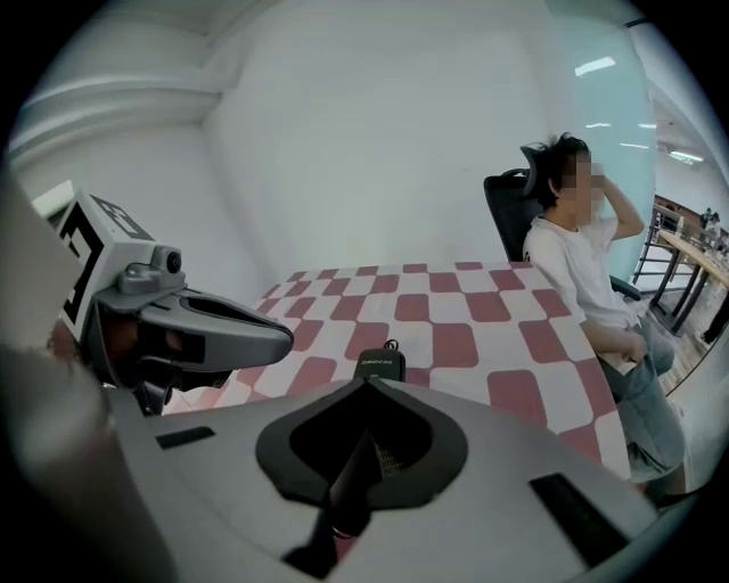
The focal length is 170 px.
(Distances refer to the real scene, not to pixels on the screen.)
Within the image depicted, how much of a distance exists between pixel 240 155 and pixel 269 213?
47.7 cm

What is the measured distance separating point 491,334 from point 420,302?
141mm

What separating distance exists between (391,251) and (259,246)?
1067 mm

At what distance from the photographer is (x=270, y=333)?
0.11 metres

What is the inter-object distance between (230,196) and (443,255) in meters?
1.61

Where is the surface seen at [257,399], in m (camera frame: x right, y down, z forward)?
(-0.173, 0.170, 0.220)

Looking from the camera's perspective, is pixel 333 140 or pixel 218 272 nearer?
pixel 333 140

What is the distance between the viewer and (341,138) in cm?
71.5

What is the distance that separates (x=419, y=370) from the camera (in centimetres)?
21.7

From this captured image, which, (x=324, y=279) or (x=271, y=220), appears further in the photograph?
(x=271, y=220)

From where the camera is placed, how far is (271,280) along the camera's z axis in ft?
4.76

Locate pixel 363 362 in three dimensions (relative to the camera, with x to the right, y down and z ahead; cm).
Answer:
(-0.3, 7.8, 18.2)

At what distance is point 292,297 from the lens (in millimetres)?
470

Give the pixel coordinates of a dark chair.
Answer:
(501,204)

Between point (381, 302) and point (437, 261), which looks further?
point (437, 261)

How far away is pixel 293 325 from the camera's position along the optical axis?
1.195ft

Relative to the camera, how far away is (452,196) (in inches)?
30.02

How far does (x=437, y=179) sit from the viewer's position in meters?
0.74
